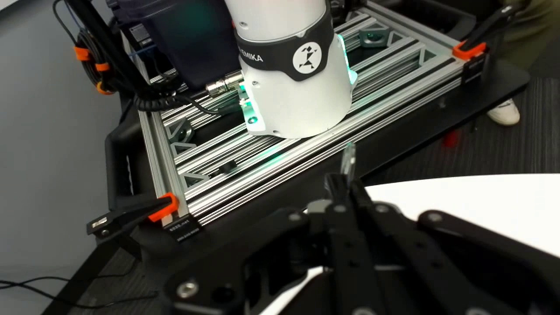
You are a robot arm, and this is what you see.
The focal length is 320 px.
distance from camera to the spot at pixel (11, 166):
102.0 centimetres
the spot at pixel (193, 274) z-depth:
9.0 centimetres
the spot at pixel (193, 274) distance from the spot at pixel (165, 183):
38.9 centimetres
distance between the spot at pixel (18, 243) and the spot at pixel (210, 123):
97.9 centimetres
depth of the spot at pixel (14, 40):
96.5 centimetres
